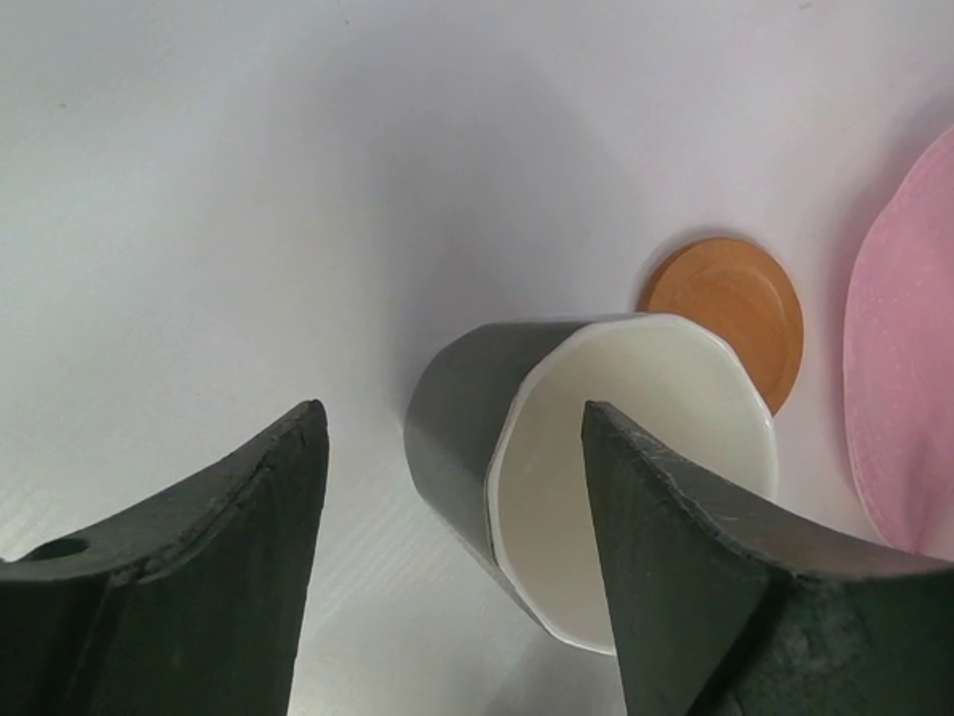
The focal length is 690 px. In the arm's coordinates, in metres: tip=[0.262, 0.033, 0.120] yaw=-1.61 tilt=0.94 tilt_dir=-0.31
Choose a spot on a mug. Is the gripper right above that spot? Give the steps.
Mug: at (512, 379)
Going straight down, the gripper lands at: (352, 385)
Gap right in the picture: about 0.019 m
Gap up in the picture: about 0.007 m
Picture right, in the arm's axes = (cos(yaw), sin(yaw)) = (cos(-1.61), sin(-1.61)) = (-0.039, -0.999)
Picture up, in the arm's axes = (-sin(yaw), cos(yaw)) = (0.999, -0.039)
Move = gap right * picture right + gap up * picture up = 0.019 * (-0.039, -0.999) + 0.007 * (0.999, -0.039) = (0.006, -0.019) m
Target = tip + move = (0.262, 0.033) + (0.006, -0.019) = (0.268, 0.014) m
Length of the move = sqrt(0.006^2 + (-0.019)^2) = 0.01992 m
Lined up (within 0.02 m)? 0.01992 < 0.02, so yes
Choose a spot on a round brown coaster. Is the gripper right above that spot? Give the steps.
Round brown coaster: at (719, 283)
Going straight down, the gripper lands at: (352, 385)
Gap right in the picture: about 0.162 m
Gap up in the picture: about 0.041 m
Picture right, in the arm's axes = (cos(yaw), sin(yaw)) = (cos(-1.61), sin(-1.61)) = (-0.039, -0.999)
Picture up, in the arm's axes = (-sin(yaw), cos(yaw)) = (0.999, -0.039)
Move = gap right * picture right + gap up * picture up = 0.162 * (-0.039, -0.999) + 0.041 * (0.999, -0.039) = (0.035, -0.163) m
Target = tip + move = (0.262, 0.033) + (0.035, -0.163) = (0.297, -0.130) m
Length of the move = sqrt(0.035^2 + (-0.163)^2) = 0.167 m
Lined up (within 0.02 m)? 0.167 >= 0.02, so no
